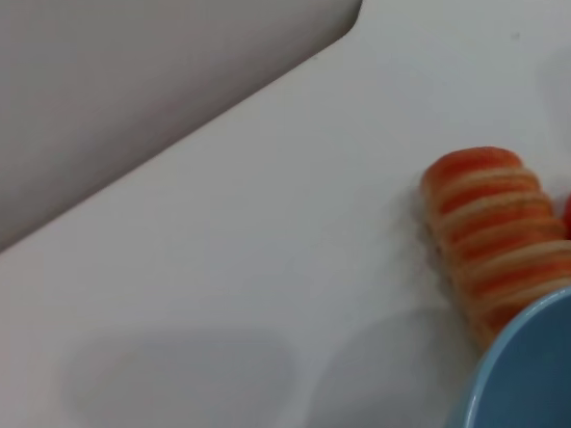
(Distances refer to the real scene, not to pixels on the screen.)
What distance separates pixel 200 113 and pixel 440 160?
0.162m

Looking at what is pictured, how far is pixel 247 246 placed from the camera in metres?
0.336

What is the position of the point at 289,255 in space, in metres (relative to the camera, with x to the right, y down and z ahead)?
(0.002, 0.022, 0.335)

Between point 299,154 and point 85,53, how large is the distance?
130mm

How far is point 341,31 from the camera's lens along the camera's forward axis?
0.470 meters

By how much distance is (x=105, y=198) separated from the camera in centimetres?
35.0

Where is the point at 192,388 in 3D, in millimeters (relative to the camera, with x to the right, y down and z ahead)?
(-43, 80, 293)

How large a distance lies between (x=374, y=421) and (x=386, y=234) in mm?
100

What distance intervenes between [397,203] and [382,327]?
0.251 feet

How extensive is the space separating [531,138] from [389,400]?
188 millimetres

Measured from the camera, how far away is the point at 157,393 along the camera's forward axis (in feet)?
0.956

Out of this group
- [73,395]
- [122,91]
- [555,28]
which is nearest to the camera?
[73,395]

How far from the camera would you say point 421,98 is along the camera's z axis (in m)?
0.401

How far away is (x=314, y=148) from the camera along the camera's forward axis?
37.6 centimetres

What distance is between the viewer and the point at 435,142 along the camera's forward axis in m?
0.381

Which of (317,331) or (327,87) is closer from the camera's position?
(317,331)

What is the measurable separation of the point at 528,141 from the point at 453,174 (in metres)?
0.087

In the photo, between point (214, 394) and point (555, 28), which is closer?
point (214, 394)

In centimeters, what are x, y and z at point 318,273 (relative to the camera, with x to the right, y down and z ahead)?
(1.7, 3.1, 32.9)

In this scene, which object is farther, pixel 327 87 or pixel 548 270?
pixel 327 87

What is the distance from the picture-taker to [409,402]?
294 mm

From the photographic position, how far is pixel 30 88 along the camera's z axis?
0.308m

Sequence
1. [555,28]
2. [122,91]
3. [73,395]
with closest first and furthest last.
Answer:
[73,395] → [122,91] → [555,28]
